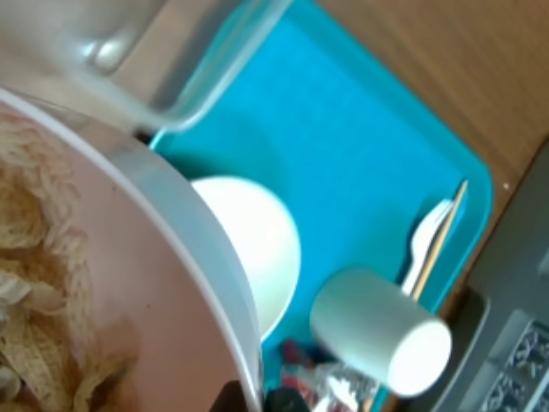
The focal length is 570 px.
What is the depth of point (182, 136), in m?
0.34
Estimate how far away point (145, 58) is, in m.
0.33
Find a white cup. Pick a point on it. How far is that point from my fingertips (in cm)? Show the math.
Where the fingertips would meet: at (254, 408), depth ≈ 9.5 cm
White cup: at (377, 330), depth ≈ 39.2 cm
Ahead = object depth − fingertip depth = 39.2 − 9.5 = 29.7 cm
Right of the fingertips ≈ 8.1 cm
Down from the fingertips ≈ 5.1 cm
Total distance = √(ahead² + right² + down²) = √(29.7² + 8.1² + 5.1²) = 31.2 cm
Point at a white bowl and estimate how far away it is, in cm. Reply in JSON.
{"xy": [248, 210], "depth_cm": 33.9}
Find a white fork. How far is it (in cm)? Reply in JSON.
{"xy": [431, 220], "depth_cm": 47.5}
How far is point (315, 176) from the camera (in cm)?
40.8
